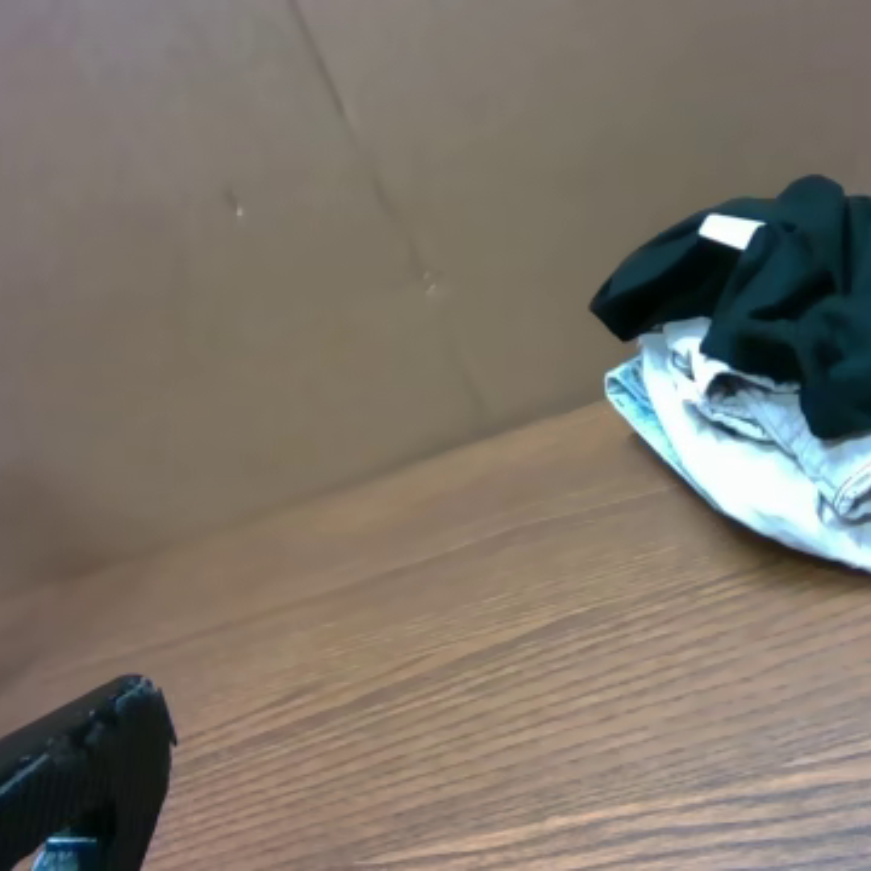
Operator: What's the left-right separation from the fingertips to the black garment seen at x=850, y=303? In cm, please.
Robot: 13.7 centimeters to the right or so.
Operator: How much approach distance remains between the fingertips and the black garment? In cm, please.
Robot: The black garment is 26.7 centimeters ahead.
